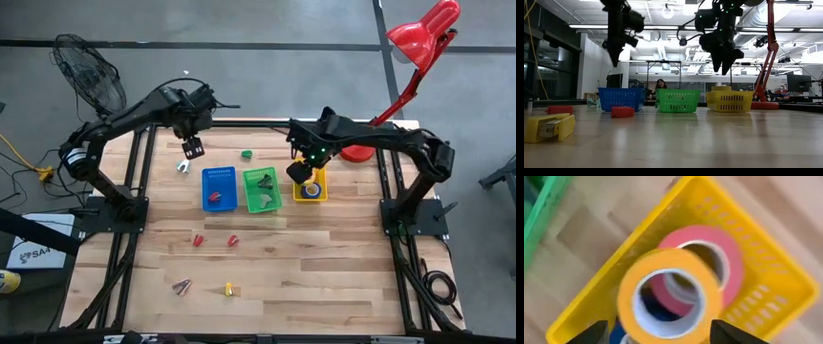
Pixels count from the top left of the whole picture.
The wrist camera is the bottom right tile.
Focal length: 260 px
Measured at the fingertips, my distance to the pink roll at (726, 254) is 81 millimetres.
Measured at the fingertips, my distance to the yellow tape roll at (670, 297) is 67 millimetres.
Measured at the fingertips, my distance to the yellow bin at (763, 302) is 119 millimetres.
